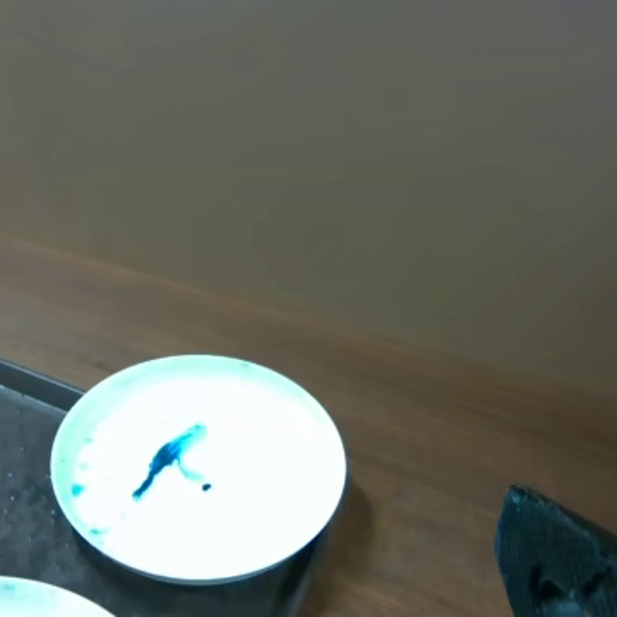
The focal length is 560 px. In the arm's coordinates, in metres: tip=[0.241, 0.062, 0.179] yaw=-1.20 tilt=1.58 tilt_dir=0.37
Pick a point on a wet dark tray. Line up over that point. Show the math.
Wet dark tray: pixel (12, 403)
Where the gripper would land: below the image
Gap right in the image ≈ -0.144 m
Gap up in the image ≈ 0.282 m
Image right, in the arm's axes = (cos(yaw), sin(yaw)) = (cos(-1.20), sin(-1.20)) = (0.362, -0.932)
Image up, in the arm's axes = (-sin(yaw), cos(yaw)) = (0.932, 0.362)
Move = gap right · image right + gap up · image up = -0.144 · (0.362, -0.932) + 0.282 · (0.932, 0.362) = (0.211, 0.236) m
Goal = tip + move = (0.241, 0.062) + (0.211, 0.236) = (0.452, 0.298) m
Length of the move = √(0.211² + 0.236²) = 0.317 m
Lined up before moving (within 0.02 m)? 0.317 ≥ 0.02, so no
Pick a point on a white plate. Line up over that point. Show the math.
White plate: pixel (232, 508)
Where the gripper would land: below the image
Gap right in the image ≈ 0.024 m
Gap up in the image ≈ 0.188 m
Image right, in the arm's axes = (cos(yaw), sin(yaw)) = (cos(-1.20), sin(-1.20)) = (0.362, -0.932)
Image up, in the arm's axes = (-sin(yaw), cos(yaw)) = (0.932, 0.362)
Move = gap right · image right + gap up · image up = 0.024 · (0.362, -0.932) + 0.188 · (0.932, 0.362) = (0.184, 0.046) m
Goal = tip + move = (0.241, 0.062) + (0.184, 0.046) = (0.425, 0.108) m
Length of the move = √(0.184² + 0.046²) = 0.190 m
Lined up before moving (within 0.02 m)? 0.190 ≥ 0.02, so no
